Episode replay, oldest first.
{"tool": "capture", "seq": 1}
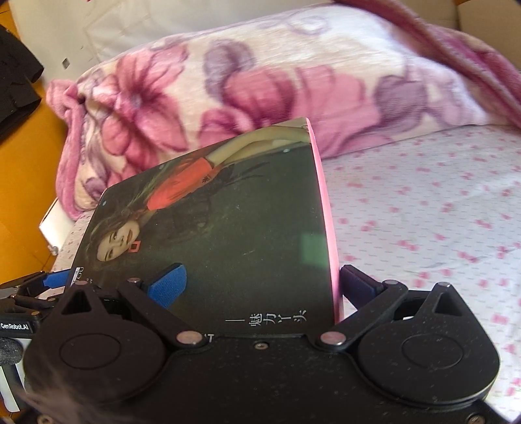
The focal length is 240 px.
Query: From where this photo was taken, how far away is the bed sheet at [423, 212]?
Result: ~33.4 cm
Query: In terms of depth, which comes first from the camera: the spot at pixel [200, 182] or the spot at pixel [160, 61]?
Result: the spot at pixel [200, 182]
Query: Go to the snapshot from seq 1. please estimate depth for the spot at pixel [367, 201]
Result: ~39.9 cm
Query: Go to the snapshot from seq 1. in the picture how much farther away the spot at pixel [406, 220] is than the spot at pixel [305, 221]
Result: ~21.0 cm
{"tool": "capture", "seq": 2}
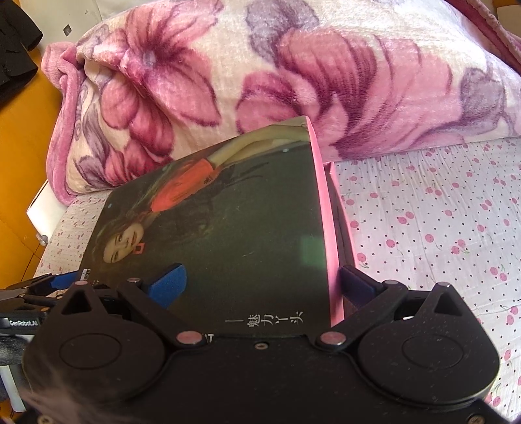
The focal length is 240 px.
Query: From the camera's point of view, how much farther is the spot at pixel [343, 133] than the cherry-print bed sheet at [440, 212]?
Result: ~6.8 cm
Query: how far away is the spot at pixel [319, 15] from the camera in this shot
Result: ~29.0 cm
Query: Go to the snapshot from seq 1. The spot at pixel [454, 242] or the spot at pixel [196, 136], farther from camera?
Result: the spot at pixel [196, 136]
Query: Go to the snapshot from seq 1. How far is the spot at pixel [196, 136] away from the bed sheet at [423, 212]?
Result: ~46.4 cm
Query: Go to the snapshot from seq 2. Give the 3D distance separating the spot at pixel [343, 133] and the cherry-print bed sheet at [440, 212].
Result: ~19.2 cm
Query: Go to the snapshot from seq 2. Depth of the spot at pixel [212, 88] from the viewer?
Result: ~35.0 cm
